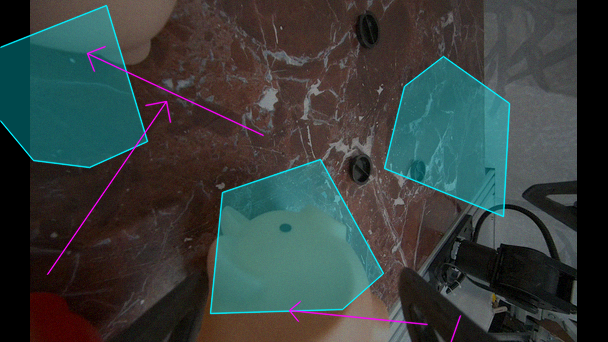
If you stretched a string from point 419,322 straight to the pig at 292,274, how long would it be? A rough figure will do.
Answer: ~2 inches
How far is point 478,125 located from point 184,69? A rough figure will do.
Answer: ~24 inches
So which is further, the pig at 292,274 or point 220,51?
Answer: point 220,51
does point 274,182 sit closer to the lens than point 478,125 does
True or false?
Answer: true
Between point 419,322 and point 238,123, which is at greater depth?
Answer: point 238,123
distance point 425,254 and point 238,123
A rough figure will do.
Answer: ~16 inches
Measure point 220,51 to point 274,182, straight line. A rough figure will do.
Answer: ~4 inches
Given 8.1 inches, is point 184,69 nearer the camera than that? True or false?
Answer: true
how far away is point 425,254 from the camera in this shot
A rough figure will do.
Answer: ~14 inches
